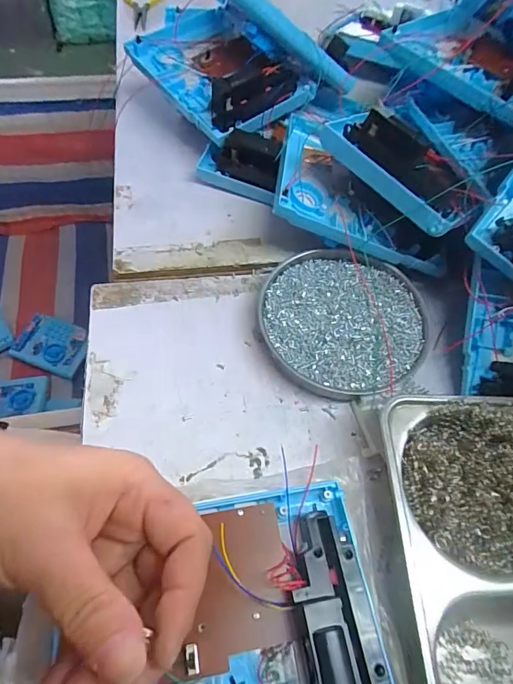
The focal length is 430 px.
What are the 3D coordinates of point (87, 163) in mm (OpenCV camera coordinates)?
(-437, -463, 1084)

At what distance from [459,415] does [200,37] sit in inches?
18.98

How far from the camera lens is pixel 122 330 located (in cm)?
35.4

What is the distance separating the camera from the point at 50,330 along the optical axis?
105.7 cm

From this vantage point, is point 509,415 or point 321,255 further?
point 321,255

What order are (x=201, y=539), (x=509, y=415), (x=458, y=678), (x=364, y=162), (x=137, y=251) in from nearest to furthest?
1. (x=201, y=539)
2. (x=458, y=678)
3. (x=509, y=415)
4. (x=364, y=162)
5. (x=137, y=251)

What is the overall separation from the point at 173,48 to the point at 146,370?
36.0 centimetres

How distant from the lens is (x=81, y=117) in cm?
99.0

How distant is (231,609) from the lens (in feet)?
0.76

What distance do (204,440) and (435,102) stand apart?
384 millimetres

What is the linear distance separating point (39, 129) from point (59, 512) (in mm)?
1112

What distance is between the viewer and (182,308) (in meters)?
0.37

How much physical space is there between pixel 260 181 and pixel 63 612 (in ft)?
1.19

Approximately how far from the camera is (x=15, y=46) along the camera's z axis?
170.9 centimetres

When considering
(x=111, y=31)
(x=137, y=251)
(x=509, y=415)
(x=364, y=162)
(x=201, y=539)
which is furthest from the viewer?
(x=111, y=31)

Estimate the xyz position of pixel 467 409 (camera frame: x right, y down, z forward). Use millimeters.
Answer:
(142, 46, 292)

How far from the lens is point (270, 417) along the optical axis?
0.33 meters

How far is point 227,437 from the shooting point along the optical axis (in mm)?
314

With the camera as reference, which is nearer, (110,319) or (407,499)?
(407,499)

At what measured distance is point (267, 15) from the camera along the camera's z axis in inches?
15.69

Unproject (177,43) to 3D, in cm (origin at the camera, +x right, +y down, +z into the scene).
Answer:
(-8.6, -32.4, 45.4)

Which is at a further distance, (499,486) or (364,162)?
(364,162)

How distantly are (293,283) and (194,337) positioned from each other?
0.315 feet
